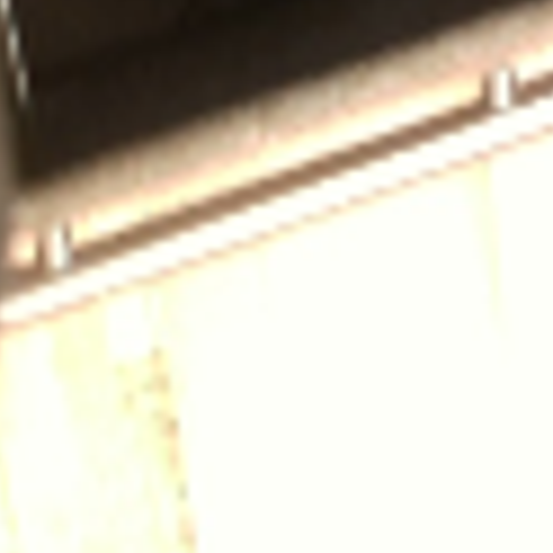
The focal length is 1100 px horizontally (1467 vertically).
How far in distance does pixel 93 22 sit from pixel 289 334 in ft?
0.569

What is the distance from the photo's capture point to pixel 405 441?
64.9 centimetres

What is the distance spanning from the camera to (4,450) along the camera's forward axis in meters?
0.607

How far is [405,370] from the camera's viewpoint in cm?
64.4

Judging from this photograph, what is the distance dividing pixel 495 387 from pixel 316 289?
11.6 cm

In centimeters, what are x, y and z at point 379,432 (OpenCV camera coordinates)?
(6.1, 6.9, 64.7)

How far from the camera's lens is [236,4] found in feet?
1.864

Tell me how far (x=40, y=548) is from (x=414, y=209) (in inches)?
10.07

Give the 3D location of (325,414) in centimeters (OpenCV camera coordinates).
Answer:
(2.9, 6.1, 64.4)

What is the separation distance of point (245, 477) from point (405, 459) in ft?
0.315

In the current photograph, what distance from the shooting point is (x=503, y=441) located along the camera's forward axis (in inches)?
25.79

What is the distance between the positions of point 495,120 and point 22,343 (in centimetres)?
27.6

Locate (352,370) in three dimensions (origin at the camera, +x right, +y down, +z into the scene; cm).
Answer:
(4.4, 4.1, 64.1)

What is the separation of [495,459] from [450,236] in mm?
106

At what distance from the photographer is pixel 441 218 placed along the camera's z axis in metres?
0.635

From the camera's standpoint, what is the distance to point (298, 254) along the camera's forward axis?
2.075 feet

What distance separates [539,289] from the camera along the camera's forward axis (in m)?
0.644

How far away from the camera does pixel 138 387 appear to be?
1.997ft
